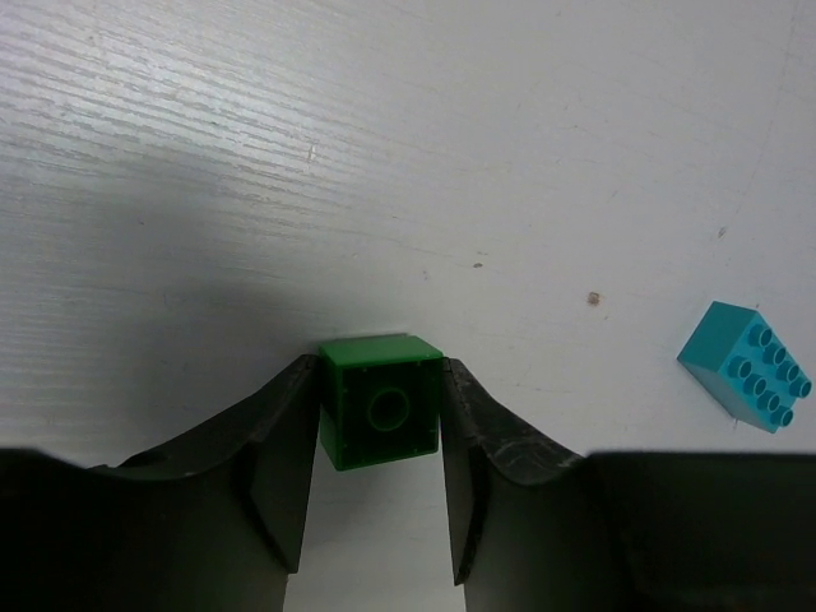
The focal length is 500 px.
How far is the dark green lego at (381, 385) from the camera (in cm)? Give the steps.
Real size ≈ 3.6 cm
Edges: (381, 337), (381, 462)
Size in the image = 462 - 337 = 125 px
Depth = focal length * real size / size in the image = 500 * 3.6 / 125 = 14.4 cm
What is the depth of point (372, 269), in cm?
15.3
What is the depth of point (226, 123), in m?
0.13
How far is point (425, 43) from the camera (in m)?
0.14
